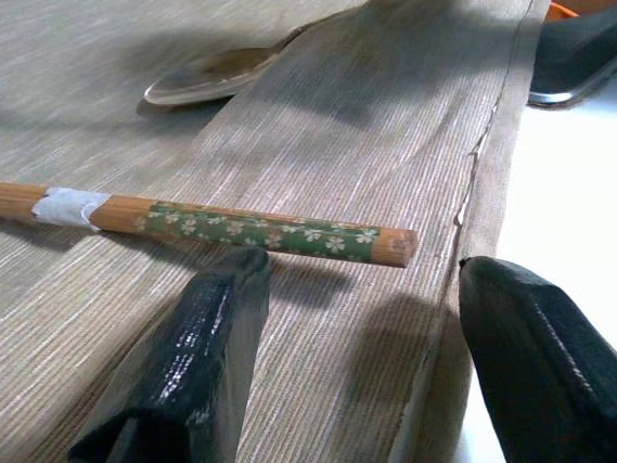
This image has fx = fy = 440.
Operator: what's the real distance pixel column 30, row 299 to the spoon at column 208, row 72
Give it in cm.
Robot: 13.6 centimetres.
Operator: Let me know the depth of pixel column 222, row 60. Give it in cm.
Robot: 22.0 centimetres.
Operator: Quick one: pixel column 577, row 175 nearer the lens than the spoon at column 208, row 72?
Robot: Yes.
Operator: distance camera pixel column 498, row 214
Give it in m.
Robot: 0.143 metres.
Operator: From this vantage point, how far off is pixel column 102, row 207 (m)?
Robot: 0.128 metres.
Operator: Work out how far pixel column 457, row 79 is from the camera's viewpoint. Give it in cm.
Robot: 19.2 centimetres.
